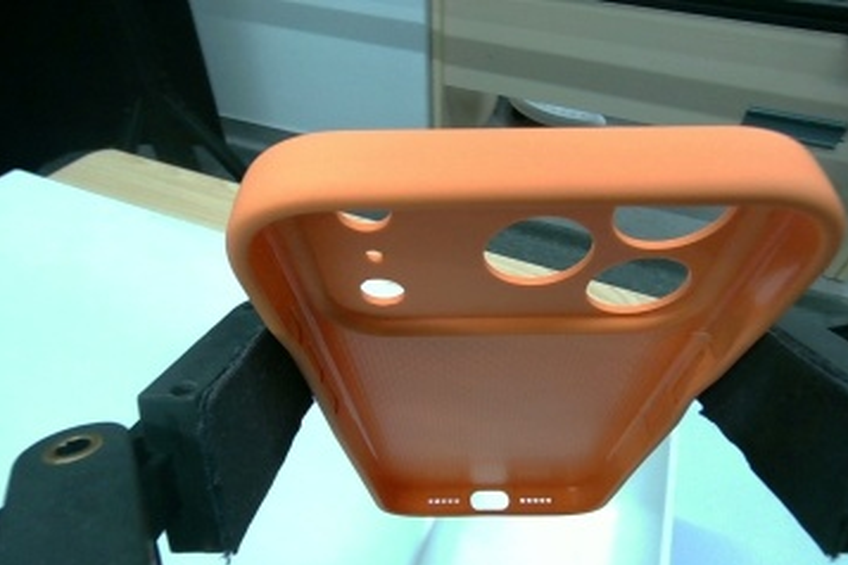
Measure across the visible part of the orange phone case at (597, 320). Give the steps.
Real span ~ 7.0 cm
Edges: (268, 324), (776, 318)
Span in the image = sqrt((776 - 268)**2 + (324 - 318)**2) = 508 px
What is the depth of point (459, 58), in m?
1.347
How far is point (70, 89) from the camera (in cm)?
120.4
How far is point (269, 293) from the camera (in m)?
0.067
